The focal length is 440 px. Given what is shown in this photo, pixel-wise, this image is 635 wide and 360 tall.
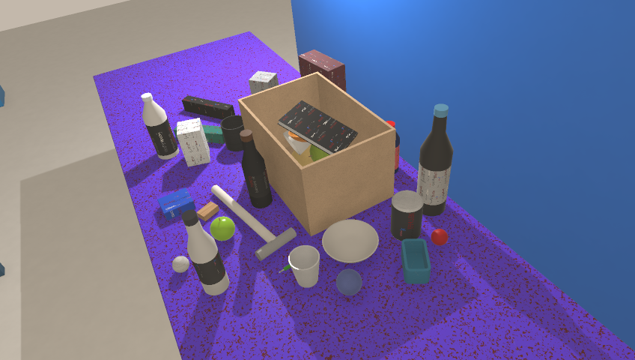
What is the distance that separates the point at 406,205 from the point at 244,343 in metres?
0.465

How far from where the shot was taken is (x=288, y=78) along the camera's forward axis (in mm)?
1760

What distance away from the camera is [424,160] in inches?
40.22

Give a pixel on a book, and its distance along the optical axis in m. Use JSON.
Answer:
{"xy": [317, 128], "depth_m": 1.123}

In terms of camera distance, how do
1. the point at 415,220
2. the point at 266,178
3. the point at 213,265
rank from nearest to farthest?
the point at 213,265
the point at 415,220
the point at 266,178

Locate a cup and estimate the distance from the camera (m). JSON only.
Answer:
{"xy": [304, 261], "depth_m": 1.005}

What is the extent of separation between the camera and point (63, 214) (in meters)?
2.231

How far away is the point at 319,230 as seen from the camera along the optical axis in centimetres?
110.9

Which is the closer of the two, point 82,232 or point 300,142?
point 300,142

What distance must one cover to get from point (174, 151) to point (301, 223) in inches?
21.41

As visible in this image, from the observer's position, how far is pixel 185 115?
1.613 metres

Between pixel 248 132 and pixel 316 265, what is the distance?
0.369m

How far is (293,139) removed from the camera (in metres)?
1.249

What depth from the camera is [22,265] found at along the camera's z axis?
1.993m

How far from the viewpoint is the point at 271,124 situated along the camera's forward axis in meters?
1.318

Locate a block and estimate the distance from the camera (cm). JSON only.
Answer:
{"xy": [207, 211], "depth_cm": 118.3}

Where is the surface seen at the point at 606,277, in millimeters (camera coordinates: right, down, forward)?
(742, 249, 1116)

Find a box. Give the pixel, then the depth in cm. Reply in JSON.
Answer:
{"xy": [207, 107], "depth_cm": 156.0}

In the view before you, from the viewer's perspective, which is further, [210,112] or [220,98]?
[220,98]

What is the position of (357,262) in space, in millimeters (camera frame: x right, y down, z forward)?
(92, 188, 997)

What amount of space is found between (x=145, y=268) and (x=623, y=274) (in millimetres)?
1736
